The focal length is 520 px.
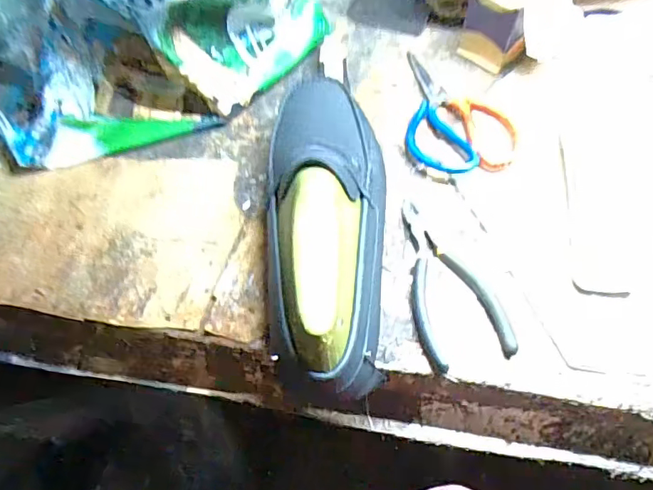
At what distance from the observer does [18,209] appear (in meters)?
0.476

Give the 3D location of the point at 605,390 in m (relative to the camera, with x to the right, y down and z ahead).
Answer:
(0.199, 0.104, 0.366)

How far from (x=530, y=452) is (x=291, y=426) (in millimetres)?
438

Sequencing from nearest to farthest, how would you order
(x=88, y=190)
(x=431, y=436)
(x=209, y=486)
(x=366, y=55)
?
1. (x=431, y=436)
2. (x=88, y=190)
3. (x=366, y=55)
4. (x=209, y=486)

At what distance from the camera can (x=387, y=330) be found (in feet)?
1.321

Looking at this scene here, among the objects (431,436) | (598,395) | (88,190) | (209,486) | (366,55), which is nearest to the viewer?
(598,395)

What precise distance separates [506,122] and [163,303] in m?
0.360

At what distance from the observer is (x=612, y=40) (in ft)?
1.830

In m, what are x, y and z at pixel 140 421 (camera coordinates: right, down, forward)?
(-0.276, 0.263, 0.765)

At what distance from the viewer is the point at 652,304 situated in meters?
0.401

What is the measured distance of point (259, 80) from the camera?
536 mm

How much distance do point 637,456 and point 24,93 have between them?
626 millimetres

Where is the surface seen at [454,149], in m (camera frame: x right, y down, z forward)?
(0.122, -0.091, 0.492)

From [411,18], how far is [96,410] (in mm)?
698

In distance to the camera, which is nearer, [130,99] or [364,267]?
[364,267]

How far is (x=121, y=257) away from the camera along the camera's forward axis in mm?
449

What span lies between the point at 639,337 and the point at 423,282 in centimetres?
16.4

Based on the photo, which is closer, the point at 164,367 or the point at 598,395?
the point at 598,395

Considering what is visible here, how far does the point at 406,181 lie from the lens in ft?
1.573

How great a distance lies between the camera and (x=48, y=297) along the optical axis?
1.424 ft

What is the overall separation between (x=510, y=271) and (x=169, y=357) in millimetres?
294

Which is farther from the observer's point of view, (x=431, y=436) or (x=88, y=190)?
(x=88, y=190)

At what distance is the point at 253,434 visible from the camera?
0.739 meters
